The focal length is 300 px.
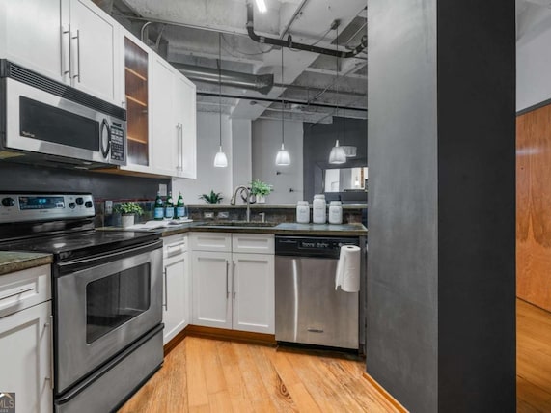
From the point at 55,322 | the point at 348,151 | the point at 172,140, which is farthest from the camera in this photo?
the point at 348,151

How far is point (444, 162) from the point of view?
1.38 meters

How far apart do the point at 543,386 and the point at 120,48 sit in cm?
345

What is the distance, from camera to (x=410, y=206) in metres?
1.54

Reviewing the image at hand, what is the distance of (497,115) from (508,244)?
0.60 metres

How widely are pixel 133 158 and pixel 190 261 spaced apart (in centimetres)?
94

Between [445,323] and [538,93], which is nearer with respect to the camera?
[445,323]

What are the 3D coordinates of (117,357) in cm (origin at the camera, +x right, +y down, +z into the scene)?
(-85, 81, 160)

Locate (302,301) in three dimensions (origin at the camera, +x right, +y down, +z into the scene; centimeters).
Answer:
(20, 71, 228)

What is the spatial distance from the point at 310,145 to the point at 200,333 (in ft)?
16.5

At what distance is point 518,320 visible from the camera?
2.91m

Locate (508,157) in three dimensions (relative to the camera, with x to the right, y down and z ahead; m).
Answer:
(1.08, -0.23, 1.47)

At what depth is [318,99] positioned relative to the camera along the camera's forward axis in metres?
5.44

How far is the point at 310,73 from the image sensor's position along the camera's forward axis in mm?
4801

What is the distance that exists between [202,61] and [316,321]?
12.2ft

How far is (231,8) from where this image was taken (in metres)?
2.68

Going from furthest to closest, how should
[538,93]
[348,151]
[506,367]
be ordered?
[348,151] → [538,93] → [506,367]

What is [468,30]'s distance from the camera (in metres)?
1.41

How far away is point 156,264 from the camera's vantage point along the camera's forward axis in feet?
6.50

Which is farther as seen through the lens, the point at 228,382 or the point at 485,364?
the point at 228,382

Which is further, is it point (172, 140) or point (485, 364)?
point (172, 140)

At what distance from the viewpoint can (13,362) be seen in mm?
1086

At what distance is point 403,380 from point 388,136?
129cm
